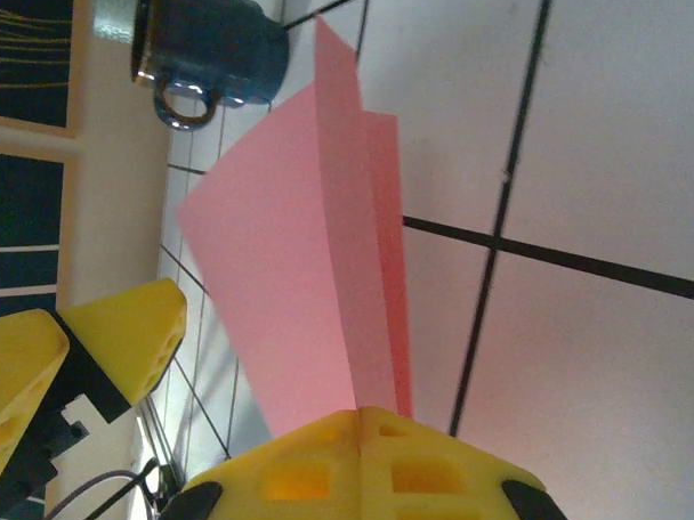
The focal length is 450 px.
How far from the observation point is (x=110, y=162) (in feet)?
1.902

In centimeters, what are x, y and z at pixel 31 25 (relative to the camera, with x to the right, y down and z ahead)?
(-36.2, -26.9, 51.7)

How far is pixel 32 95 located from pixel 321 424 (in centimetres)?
62.0

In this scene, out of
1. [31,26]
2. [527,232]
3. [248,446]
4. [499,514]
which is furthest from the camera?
[31,26]

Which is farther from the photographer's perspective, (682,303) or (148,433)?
(148,433)

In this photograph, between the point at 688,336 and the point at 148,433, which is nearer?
the point at 688,336

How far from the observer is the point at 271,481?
0.069 meters

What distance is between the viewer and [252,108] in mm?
325

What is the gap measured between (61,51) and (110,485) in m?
0.614

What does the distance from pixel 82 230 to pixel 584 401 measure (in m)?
0.622

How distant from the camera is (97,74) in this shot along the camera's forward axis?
0.555 m

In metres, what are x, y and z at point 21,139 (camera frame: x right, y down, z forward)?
(-0.386, -0.143, 0.532)

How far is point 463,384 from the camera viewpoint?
5.91 inches

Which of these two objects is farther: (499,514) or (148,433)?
(148,433)

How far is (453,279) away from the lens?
6.15 inches

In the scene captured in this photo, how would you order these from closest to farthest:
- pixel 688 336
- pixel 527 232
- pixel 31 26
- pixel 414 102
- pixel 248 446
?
pixel 688 336 < pixel 527 232 < pixel 414 102 < pixel 248 446 < pixel 31 26

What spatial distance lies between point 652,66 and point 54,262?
64.9 centimetres

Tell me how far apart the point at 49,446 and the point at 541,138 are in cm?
23.4

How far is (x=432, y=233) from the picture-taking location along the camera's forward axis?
0.546ft

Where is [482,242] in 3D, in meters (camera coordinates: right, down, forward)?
(0.044, -0.006, 0.147)

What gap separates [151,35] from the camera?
227 mm

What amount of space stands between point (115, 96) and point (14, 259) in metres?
0.239

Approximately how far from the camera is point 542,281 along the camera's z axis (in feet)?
0.420
